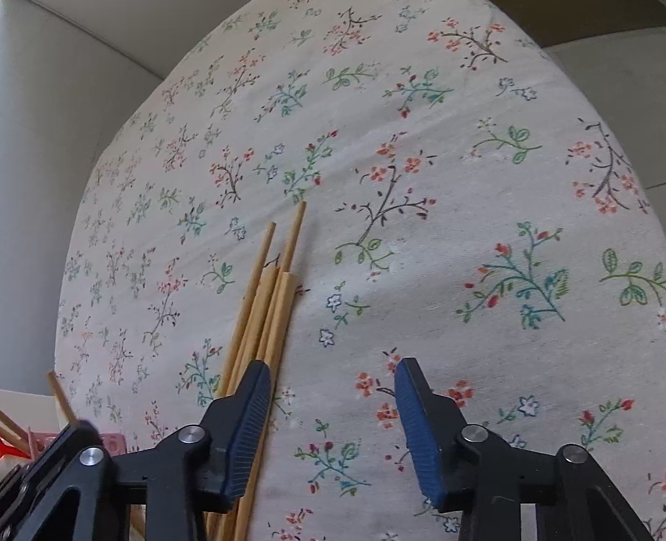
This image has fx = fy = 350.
Which of the spot at [168, 235] and the floral tablecloth @ [473, 193] is at the front, depth-wise?
A. the floral tablecloth @ [473, 193] B. the spot at [168, 235]
A. the floral tablecloth @ [473, 193]
Who's farther from the camera here, the spot at [609, 254] or the spot at [370, 313]?
A. the spot at [609, 254] B. the spot at [370, 313]
B. the spot at [370, 313]
Where along the depth axis is the spot at [560, 149], counting from the camera?
A. 19.8 cm B. 13.0 cm
B. 13.0 cm
Checking: how far is the spot at [289, 82] from my camera right now?
A. 5.6 cm B. 24.2 cm C. 11.6 cm
B. 24.2 cm
Please tell me the depth of the spot at [349, 78] as seen from the camera.
A. 43.2 cm B. 20.9 cm C. 10.1 cm D. 4.9 cm
B. 20.9 cm
How far off is the spot at [276, 326] from whoever took this picture?
A. 33.9 cm B. 18.4 cm
B. 18.4 cm
How much is the distance from the spot at [349, 78] to the floral tablecloth @ [473, 193]?
A. 21.7 cm B. 66.5 cm C. 12.4 cm D. 38.0 cm
C. 12.4 cm
